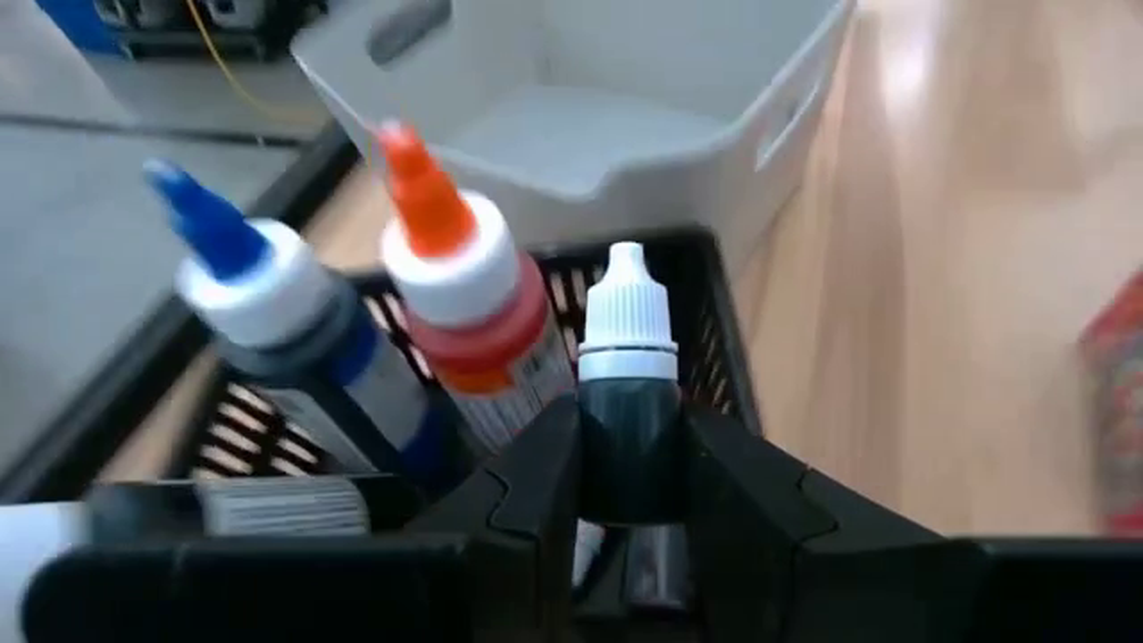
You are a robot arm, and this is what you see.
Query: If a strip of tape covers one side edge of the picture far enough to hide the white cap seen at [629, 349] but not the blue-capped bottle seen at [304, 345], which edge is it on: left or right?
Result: right
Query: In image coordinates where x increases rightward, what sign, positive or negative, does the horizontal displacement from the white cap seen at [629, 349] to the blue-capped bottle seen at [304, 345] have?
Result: negative
